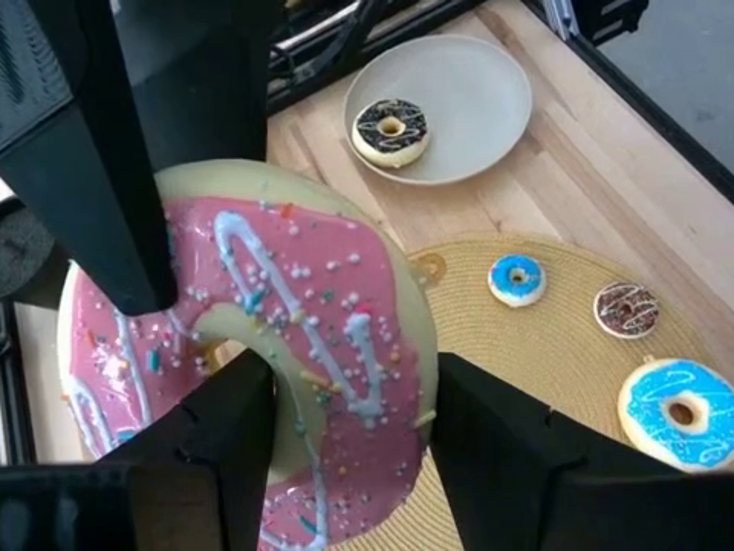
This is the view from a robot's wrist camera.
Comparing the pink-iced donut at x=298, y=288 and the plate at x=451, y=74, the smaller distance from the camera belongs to the pink-iced donut.
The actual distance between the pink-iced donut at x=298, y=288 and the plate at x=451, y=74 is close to 55.4cm.
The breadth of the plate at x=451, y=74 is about 19.7cm.
